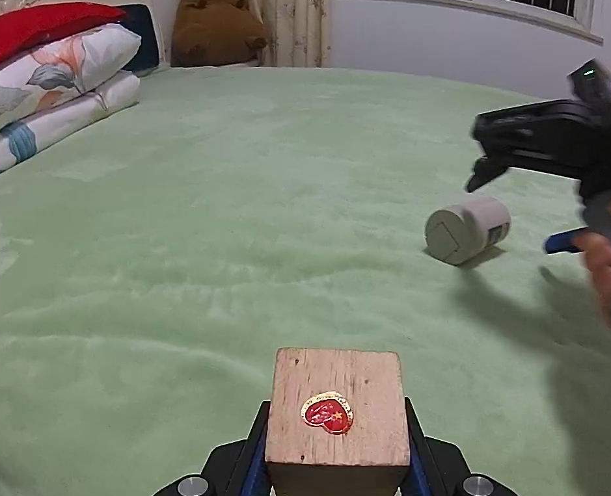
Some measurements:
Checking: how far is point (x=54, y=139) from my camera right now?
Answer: 90.0 centimeters
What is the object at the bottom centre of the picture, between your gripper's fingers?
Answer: It is a wooden block with a small red and gold emblem on its face.
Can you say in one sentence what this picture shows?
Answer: A gripper holds a wooden block above a bed with a green cover, while a pale cylindrical container lies on its side nearby and another black gripper reaches in from the right.
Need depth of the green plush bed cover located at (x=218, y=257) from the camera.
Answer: 34.0 centimeters
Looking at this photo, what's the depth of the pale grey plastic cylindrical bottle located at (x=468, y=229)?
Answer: 30.1 centimeters
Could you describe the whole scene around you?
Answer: You are looking across a bed with a soft green cover, with folded bedding and a red item piled at the upper left and a brown cushion or plush item near a patterned curtain at the back. A wooden block is held in front of you, and a pale container lies on its side on the bed. At the right, a black device and part of a person's hand are visible.
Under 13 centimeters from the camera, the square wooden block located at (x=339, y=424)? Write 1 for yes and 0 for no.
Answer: 1
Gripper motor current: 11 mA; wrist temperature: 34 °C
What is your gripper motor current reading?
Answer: The gripper motor current is 11 mA.
